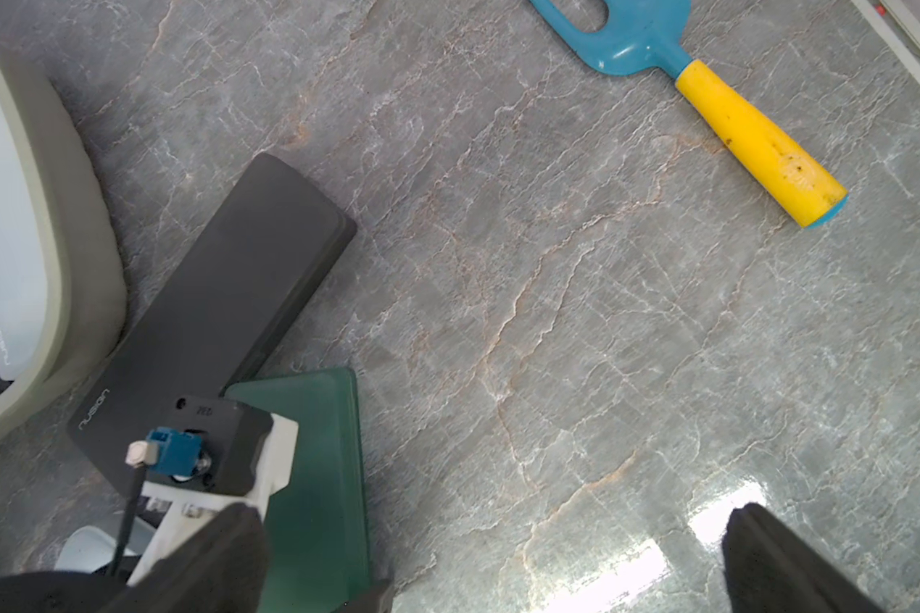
[request] Is the olive-grey storage box located at <76, 152> leftward or rightward of the gripper?
[reply] Left
[request] What is the remaining forward travel for the fingers to reach the olive-grey storage box located at <76, 152>?
[reply] 24.2 centimetres
[request] How much up or down, in gripper terms, separates the jaws' aim from the olive-grey storage box located at <76, 152>?
[reply] Up 0.5 centimetres
